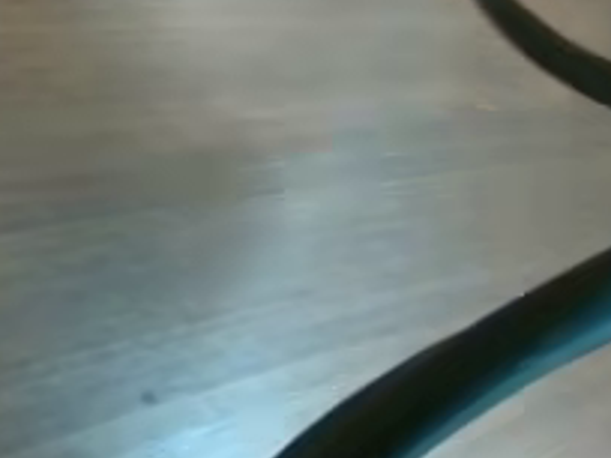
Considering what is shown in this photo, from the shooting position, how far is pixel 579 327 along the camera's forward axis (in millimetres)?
79

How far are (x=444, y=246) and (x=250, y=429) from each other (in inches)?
4.74

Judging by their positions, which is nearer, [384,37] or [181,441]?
[181,441]

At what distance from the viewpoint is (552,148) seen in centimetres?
45.9

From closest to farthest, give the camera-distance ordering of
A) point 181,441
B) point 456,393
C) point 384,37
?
point 456,393 → point 181,441 → point 384,37

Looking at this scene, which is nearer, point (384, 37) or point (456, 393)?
point (456, 393)

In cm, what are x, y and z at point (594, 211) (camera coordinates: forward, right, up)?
(50.2, 14.1, 0.8)

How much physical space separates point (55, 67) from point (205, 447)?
5.53 inches

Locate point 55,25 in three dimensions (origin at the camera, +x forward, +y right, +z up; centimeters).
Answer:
(25.1, -6.6, 5.3)

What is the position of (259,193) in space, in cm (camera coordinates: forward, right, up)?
(32.1, -1.6, 1.2)

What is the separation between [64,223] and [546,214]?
268 millimetres

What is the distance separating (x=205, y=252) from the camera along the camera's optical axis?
1.010 feet

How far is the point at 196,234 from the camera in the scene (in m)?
0.303

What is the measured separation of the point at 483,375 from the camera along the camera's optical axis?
7.9 cm

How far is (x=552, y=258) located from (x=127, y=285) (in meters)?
0.258

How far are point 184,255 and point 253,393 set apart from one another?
64mm

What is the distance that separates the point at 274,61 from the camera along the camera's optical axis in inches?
12.37

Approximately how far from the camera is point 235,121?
30.7 centimetres

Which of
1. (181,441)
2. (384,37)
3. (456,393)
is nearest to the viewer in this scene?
(456,393)

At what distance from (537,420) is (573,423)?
4.1 centimetres

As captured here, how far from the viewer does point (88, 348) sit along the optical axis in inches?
10.98

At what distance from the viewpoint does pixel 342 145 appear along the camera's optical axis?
0.348 m
